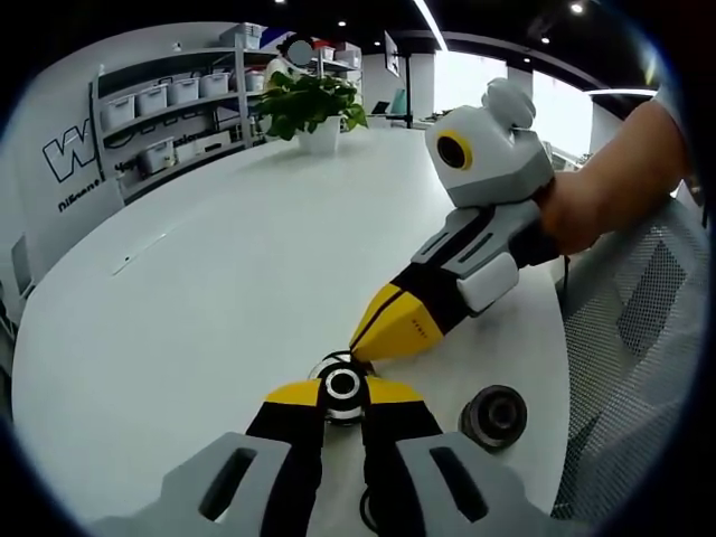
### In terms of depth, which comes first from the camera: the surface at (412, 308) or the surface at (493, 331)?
the surface at (412, 308)

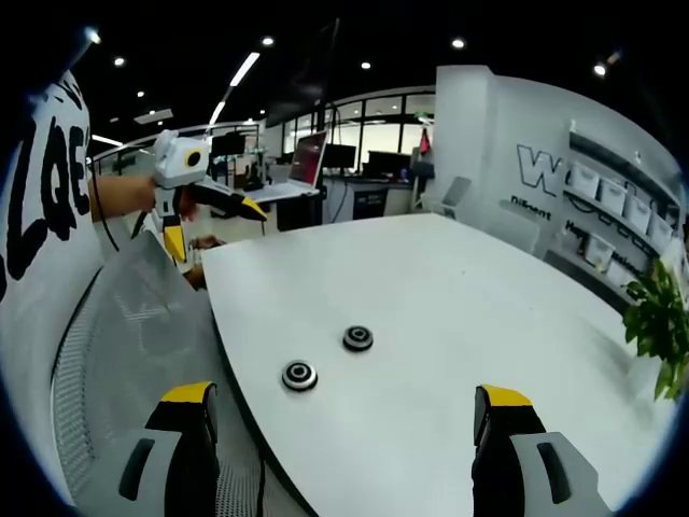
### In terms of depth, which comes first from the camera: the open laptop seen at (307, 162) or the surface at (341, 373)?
the surface at (341, 373)

